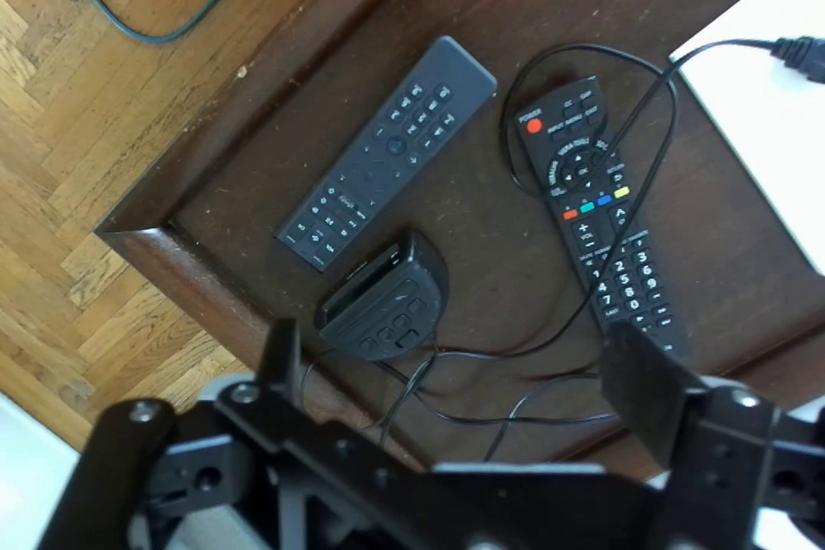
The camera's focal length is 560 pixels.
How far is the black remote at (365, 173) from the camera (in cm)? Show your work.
True size ≈ 17.0 cm
Edges: (294, 250), (472, 58)
Size in pixels = √((472 - 294)² + (250 - 58)²) = 262 px
Depth = focal length × true size / size in pixels = 560 × 17.0 / 262 = 36.3 cm
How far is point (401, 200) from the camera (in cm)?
39.2
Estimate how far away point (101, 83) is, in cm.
106.8
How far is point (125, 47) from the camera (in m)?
1.03
